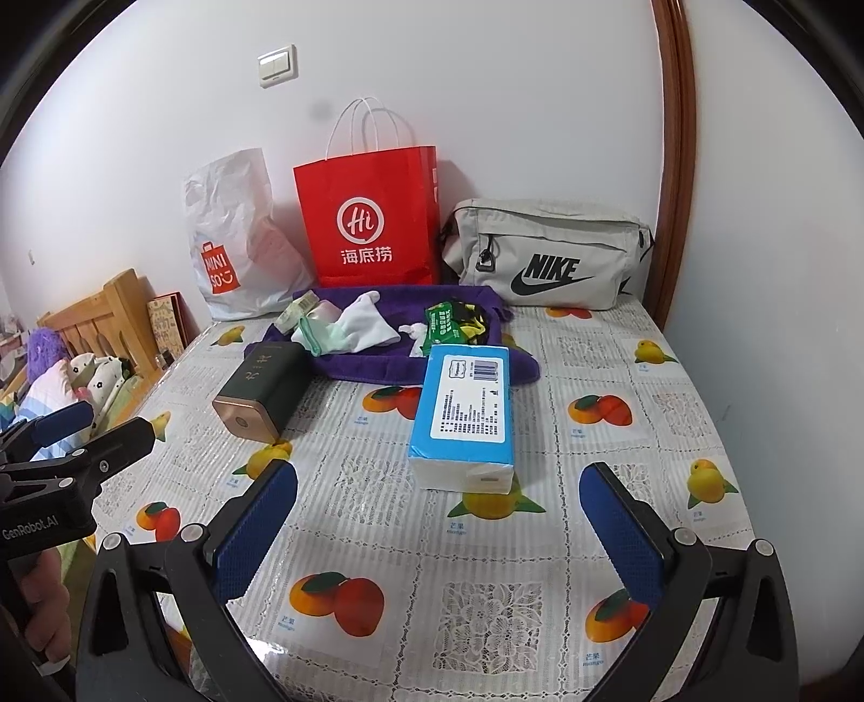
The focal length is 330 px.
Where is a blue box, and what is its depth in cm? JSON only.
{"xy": [460, 449], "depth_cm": 27.0}
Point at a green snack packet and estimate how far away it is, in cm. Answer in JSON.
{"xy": [445, 330], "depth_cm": 44.6}
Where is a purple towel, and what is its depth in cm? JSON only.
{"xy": [400, 305], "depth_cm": 57.1}
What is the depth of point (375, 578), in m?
0.233
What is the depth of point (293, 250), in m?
0.572
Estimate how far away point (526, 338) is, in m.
0.490
